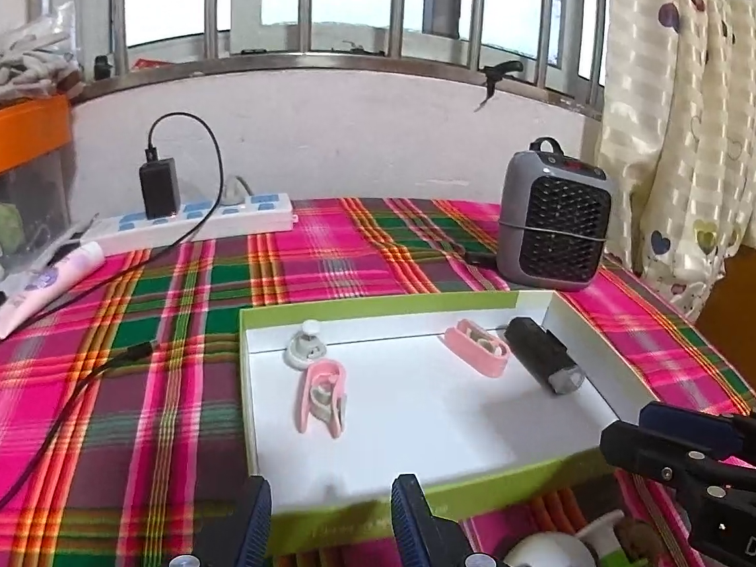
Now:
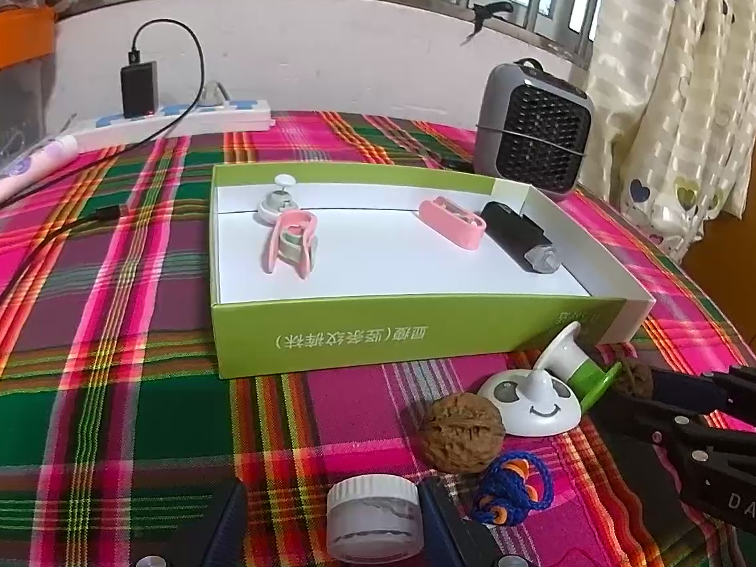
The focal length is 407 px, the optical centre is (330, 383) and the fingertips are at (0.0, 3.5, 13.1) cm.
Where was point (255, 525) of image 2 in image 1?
out of view
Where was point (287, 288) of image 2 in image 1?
[321, 453]
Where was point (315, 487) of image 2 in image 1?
out of view
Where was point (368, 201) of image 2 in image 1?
[395, 330]
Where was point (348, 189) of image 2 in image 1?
[374, 322]
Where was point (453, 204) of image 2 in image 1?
[477, 328]
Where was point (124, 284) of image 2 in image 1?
[165, 441]
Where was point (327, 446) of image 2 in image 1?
out of view
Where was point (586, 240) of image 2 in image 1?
[608, 352]
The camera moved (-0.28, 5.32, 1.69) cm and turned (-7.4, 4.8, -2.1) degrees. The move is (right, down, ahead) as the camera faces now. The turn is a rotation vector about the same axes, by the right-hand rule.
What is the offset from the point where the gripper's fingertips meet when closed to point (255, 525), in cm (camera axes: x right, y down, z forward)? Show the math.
In image 1: out of view, so can't triangulate
Depth by eye ≈ 12.0 cm
Right of the camera ≈ -2.3 cm
Down from the camera ≈ 4.4 cm
From the fingertips = (right, down, depth) - fingertips = (-2.3, 4.4, 12.0) - (0.0, 3.5, 13.1) = (-2.3, 0.9, -1.1) cm
Between the fingers? maybe
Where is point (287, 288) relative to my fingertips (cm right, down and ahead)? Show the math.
In image 1: (321, 453)
Lens distortion: small
Without the rotation = (321, 453) rotated by (7.4, -4.8, 2.1) degrees = (285, 399)
Parallax in y = 399 - 288 = 111 px
Pixels from centre = 399 - 383 = 16 px
Depth = (focal length × move down - pixels from centre × move ahead) / parallax = (407 × 5.32 - 16 × 1.69) / 111 = (2165.24 - 27.04) / 111 = 2138.2 / 111 = 19.3 cm
Right of the camera = (x - centre x) × depth / focal length = (287 - 330) × 19.3 / 407 = -2.0 cm
Down from the camera = (y - centre y) × depth / focal length = (288 - 383) × 19.3 / 407 = -4.5 cm
From the fingertips = (right, down, depth) - fingertips = (-2.0, -4.5, 19.3) - (0.0, 3.5, 13.1) = (-2.0, -8.0, 6.2) cm
Between the fingers? no
